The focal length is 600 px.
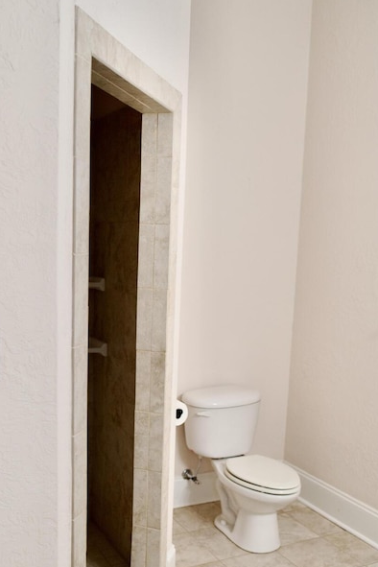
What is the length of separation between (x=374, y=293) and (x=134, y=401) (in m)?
1.30

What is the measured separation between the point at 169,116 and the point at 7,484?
1.36 m

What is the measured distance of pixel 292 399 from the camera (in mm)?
3435

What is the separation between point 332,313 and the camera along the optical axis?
10.4 ft

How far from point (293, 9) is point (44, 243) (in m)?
2.45

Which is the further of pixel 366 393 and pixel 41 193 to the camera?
pixel 366 393

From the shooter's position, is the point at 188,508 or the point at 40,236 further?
the point at 188,508

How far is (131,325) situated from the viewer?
2.47 m

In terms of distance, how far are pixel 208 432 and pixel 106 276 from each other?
93cm

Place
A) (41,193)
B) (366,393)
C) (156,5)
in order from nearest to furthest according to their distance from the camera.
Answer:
(41,193) < (156,5) < (366,393)

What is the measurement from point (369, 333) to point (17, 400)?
2012 mm

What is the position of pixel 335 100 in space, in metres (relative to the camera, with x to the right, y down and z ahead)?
(0.73, -0.91, 3.18)

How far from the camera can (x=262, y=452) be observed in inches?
134

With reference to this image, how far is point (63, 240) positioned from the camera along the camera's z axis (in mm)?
1459

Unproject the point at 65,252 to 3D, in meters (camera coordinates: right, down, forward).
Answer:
(-0.30, -0.07, 1.47)

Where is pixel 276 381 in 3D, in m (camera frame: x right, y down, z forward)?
(0.50, 0.57, 3.43)

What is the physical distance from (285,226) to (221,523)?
5.33 ft

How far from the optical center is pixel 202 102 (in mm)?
3081

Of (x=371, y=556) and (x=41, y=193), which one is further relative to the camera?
(x=371, y=556)

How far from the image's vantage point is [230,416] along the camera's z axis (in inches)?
118

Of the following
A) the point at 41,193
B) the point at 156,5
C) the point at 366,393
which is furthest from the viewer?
the point at 366,393

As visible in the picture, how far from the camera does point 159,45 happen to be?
6.65 feet

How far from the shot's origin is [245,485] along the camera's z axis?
2663mm
